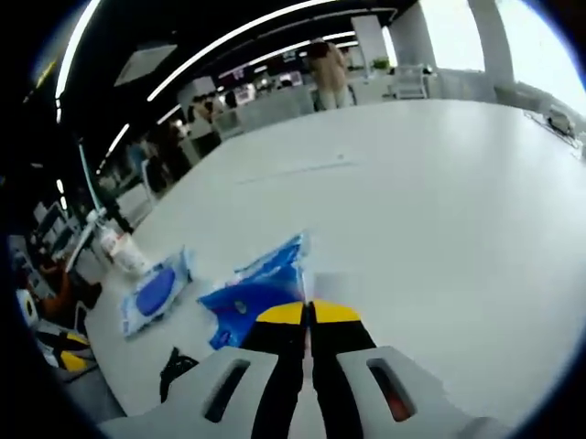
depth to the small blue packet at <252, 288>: 14.4 centimeters
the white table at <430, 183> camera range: 24.8 centimeters
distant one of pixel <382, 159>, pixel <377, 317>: pixel <382, 159>
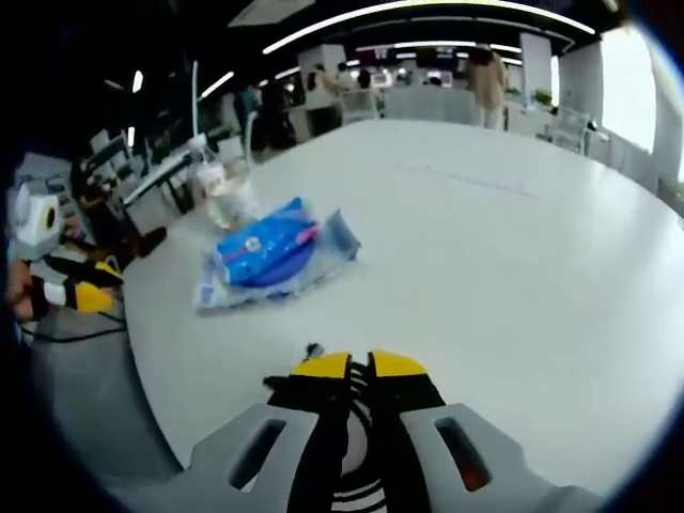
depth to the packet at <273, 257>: 25.6 centimeters
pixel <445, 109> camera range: 83.0 centimeters
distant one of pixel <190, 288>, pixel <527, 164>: pixel <527, 164>
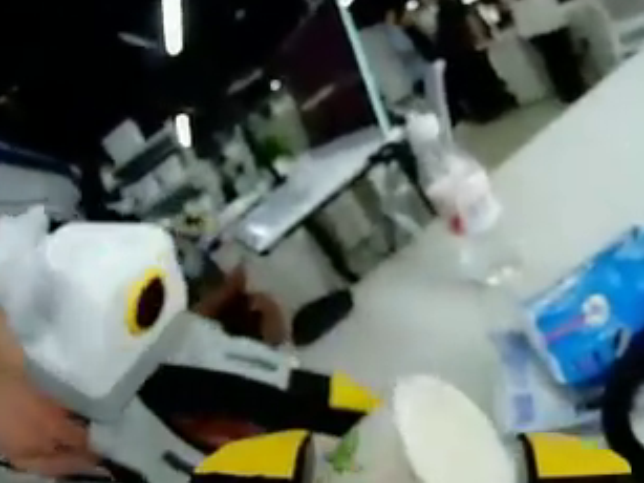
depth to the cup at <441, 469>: 14.2 centimeters
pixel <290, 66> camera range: 83.3 centimeters
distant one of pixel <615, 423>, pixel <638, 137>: pixel <638, 137>
